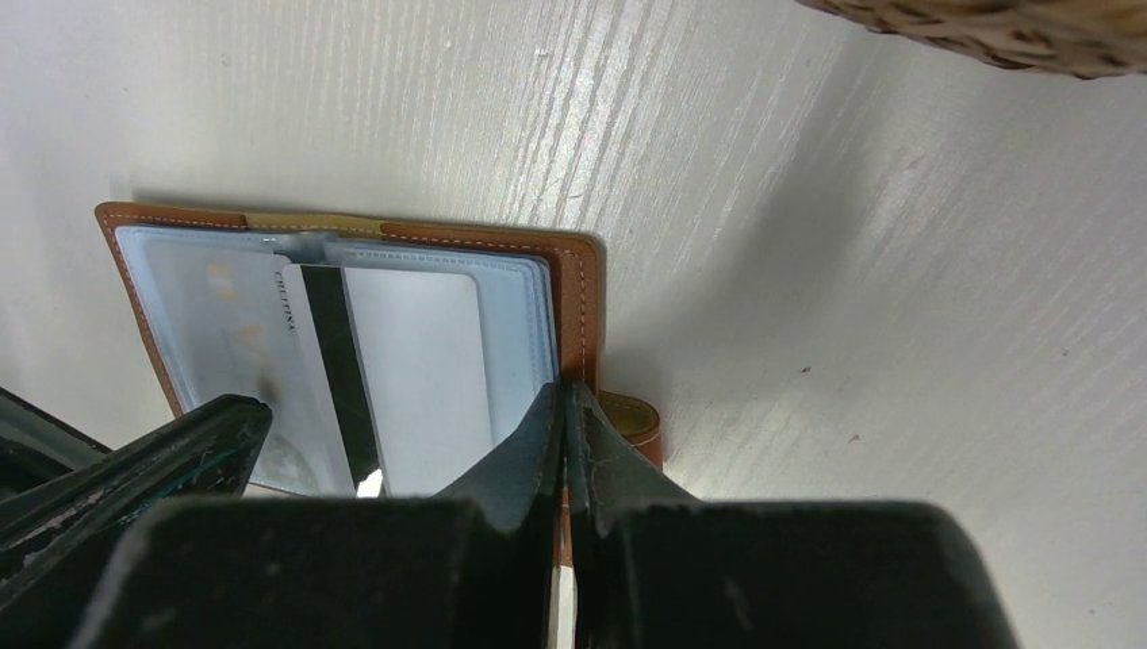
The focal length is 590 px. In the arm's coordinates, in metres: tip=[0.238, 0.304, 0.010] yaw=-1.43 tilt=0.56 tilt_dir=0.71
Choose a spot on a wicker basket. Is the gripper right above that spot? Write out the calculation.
Wicker basket: pixel (1069, 37)
Where the gripper would land: (571, 382)
Gap right in the image: about 0.083 m
Gap up in the image: about 0.080 m
Image right, in the arm's axes = (cos(yaw), sin(yaw)) = (cos(-1.43), sin(-1.43)) = (0.140, -0.990)
Image up, in the arm's axes = (-sin(yaw), cos(yaw)) = (0.990, 0.140)
Move = gap right * image right + gap up * image up = 0.083 * (0.140, -0.990) + 0.080 * (0.990, 0.140) = (0.091, -0.071) m
Target = tip + move = (0.238, 0.304) + (0.091, -0.071) = (0.329, 0.233) m
Length of the move = sqrt(0.091^2 + (-0.071)^2) = 0.115 m
Lined up (within 0.02 m)? 0.115 >= 0.02, so no
